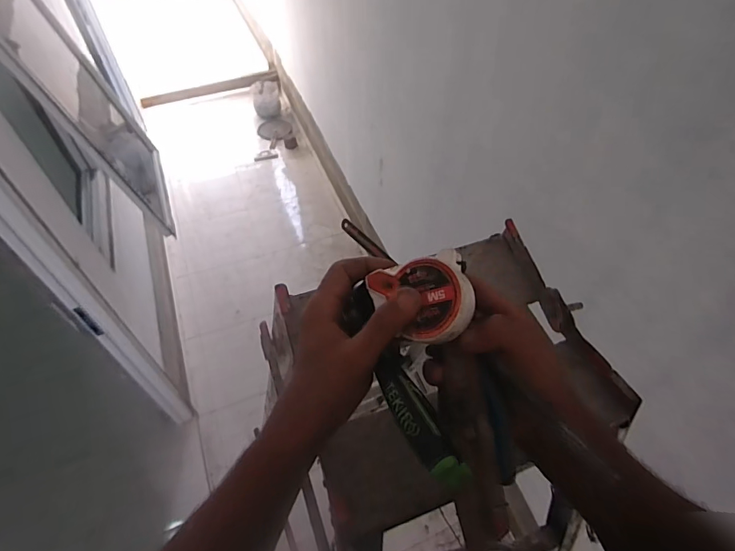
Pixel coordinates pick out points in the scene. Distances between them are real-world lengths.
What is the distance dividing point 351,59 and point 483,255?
2.024 m

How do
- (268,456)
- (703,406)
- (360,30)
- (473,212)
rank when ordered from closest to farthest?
1. (268,456)
2. (703,406)
3. (473,212)
4. (360,30)

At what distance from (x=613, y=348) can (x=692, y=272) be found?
0.309 metres

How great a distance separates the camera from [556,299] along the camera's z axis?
0.443 meters

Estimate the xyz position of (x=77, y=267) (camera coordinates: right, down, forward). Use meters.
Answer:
(-0.933, -0.028, 1.479)

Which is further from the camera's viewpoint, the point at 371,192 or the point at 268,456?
the point at 371,192

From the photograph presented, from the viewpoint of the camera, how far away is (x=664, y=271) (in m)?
0.826

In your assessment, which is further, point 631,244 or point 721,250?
point 631,244

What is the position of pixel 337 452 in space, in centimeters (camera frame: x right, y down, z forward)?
(-2.5, 15.6, 38.2)

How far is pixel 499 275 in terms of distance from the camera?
0.511 m

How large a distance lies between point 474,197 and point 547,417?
1229 millimetres

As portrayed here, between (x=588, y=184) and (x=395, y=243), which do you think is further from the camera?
(x=395, y=243)

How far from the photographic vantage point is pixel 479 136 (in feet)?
4.354

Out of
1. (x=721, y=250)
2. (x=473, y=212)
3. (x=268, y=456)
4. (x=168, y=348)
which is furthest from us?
(x=168, y=348)

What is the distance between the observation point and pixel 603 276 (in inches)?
38.66

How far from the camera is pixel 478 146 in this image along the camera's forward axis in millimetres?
1349

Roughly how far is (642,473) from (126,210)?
2632 mm

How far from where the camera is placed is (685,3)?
678 mm

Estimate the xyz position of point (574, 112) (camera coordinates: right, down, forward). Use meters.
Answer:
(0.486, -0.382, 0.973)

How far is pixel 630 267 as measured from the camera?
2.961 ft

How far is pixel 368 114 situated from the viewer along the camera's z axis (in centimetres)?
220.6

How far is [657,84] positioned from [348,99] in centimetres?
187.9

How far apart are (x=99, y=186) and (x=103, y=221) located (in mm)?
184
